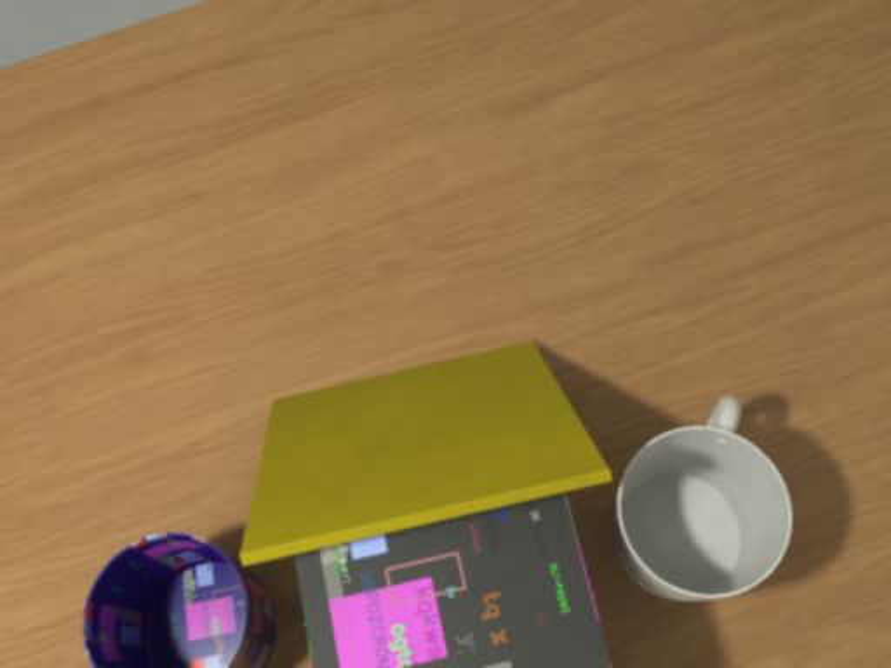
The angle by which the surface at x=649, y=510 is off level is 0 deg.
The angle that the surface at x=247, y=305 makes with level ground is 0 deg.
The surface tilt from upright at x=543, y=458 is 38 deg.
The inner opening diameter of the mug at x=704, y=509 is 77 mm.
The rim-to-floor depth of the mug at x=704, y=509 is 74 mm.
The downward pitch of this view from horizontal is 70 deg.
